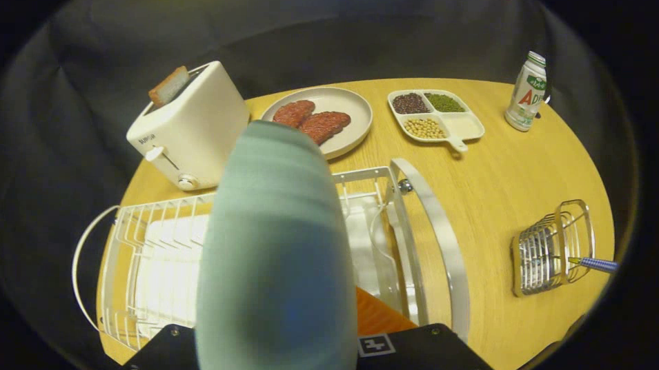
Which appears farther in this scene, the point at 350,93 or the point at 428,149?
the point at 350,93

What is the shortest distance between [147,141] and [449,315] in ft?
1.388

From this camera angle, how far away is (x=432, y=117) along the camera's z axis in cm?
33.3

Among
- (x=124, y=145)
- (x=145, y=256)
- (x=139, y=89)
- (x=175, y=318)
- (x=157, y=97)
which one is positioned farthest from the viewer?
(x=124, y=145)

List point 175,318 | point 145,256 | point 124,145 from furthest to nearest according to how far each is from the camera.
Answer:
point 124,145
point 145,256
point 175,318

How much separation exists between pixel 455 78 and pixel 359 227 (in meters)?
0.592

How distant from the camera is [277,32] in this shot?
399mm

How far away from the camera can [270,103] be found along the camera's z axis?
45.2cm

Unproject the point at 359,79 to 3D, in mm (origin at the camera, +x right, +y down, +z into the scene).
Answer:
(84, -318, 533)

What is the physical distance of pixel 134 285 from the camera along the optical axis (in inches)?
8.68

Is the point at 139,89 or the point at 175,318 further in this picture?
the point at 139,89

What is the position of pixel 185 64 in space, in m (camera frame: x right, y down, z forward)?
(-0.357, -0.365, 0.414)

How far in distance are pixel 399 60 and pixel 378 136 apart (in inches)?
13.20

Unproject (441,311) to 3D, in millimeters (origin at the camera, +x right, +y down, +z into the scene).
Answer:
(119, 146, 176)

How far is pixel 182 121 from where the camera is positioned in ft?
0.722

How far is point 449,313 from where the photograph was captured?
0.173 metres

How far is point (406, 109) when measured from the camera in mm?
355

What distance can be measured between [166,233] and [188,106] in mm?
215

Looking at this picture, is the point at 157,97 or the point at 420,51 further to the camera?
the point at 420,51

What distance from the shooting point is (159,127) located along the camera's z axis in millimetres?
207

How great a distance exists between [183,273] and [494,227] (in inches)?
16.02

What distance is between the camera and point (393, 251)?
22.6cm

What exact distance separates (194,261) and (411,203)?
29.2 cm
